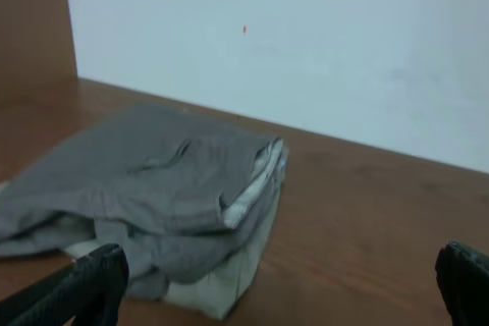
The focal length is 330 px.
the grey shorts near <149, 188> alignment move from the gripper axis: left by 120 millimetres / down by 94 millimetres
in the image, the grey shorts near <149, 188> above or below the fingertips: above
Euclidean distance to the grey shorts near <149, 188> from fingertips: 232 millimetres
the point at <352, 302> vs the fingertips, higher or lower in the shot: lower
